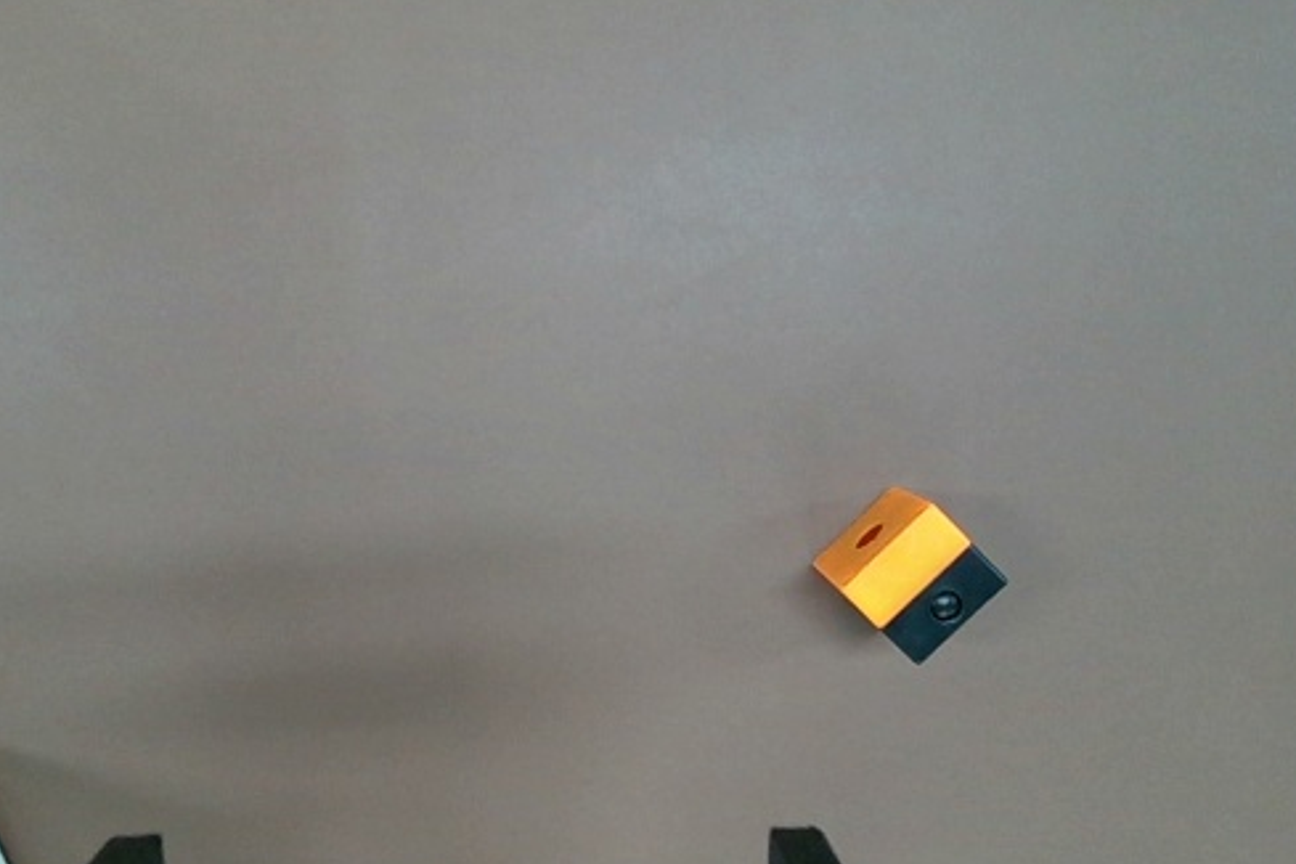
Prompt: 20 cm of clearance, enough for the block seen at (905, 563)? (yes/no)
Response: Yes

Prompt: Estimate depth: the block seen at (905, 563). [centimeters] Leave out the unit.
Response: 57.7

